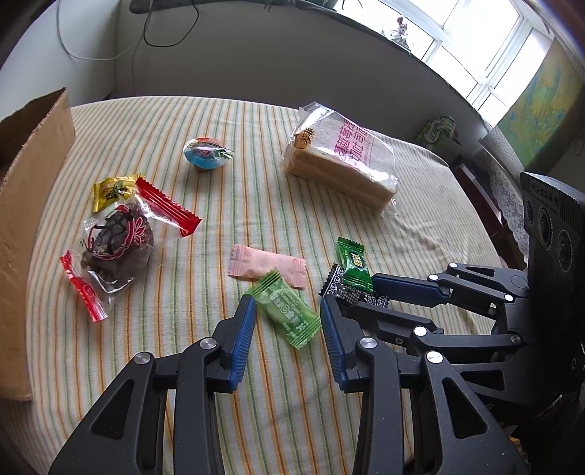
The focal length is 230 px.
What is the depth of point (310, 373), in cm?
11.3
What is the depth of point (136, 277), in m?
0.109
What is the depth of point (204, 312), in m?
0.114
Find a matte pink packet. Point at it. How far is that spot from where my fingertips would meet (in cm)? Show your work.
Where the fingertips would meet: at (287, 301), depth ≈ 13.1 cm
Matte pink packet: at (251, 262), depth ≈ 13.7 cm
Forward = object depth − fingertip depth = 13.7 − 13.1 = 0.6 cm
Right of the fingertips ≈ -2.3 cm
Down from the fingertips ≈ -2.2 cm
Total distance = √(forward² + right² + down²) = √(0.6² + (-2.3)² + (-2.2)²) = 3.2 cm
